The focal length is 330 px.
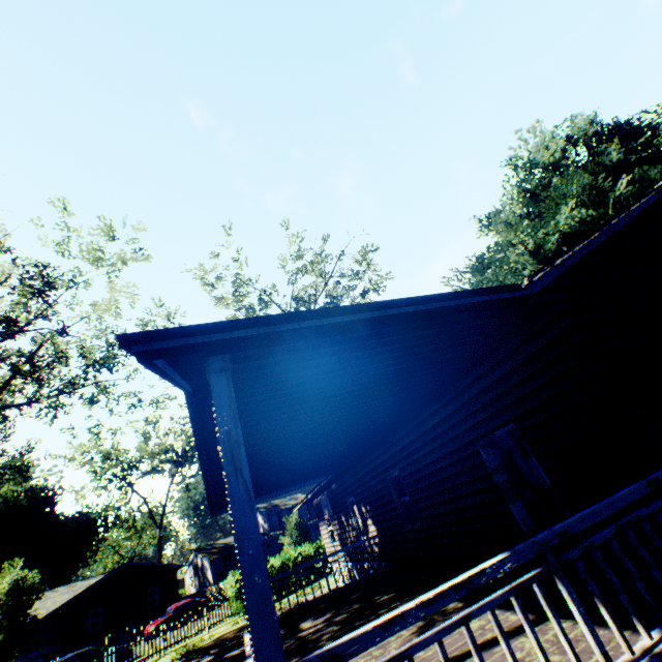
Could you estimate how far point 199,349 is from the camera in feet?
9.30

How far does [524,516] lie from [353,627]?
404 cm

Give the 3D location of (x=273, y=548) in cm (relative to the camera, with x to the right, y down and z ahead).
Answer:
(-902, 3423, 5203)

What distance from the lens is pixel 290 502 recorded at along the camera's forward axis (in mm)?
59062

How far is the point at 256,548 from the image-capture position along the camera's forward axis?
247 centimetres

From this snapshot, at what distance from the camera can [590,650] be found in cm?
320

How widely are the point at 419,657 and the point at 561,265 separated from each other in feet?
18.5

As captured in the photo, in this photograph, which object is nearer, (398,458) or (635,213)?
(635,213)

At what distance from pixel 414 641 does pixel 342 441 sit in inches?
243

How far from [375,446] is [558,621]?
8.44 m

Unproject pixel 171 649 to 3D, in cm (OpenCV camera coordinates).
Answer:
(-920, 1830, 1905)

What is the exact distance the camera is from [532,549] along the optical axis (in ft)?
9.75

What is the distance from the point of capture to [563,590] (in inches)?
113

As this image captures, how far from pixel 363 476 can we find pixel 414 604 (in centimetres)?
1094

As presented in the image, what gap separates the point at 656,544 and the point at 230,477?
4.24 metres

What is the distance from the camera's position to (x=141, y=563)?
35312 millimetres

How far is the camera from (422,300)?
11.8 ft

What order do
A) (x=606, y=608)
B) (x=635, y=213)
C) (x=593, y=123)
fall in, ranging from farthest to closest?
(x=593, y=123) > (x=635, y=213) > (x=606, y=608)

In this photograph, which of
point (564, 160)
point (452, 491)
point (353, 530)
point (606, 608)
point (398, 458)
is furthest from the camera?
point (564, 160)

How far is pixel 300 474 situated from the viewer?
1077cm

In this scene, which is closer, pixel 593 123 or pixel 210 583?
pixel 593 123

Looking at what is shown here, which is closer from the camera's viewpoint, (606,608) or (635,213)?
(606,608)

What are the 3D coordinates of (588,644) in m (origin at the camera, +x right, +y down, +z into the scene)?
(2.55, 3.12, 3.29)
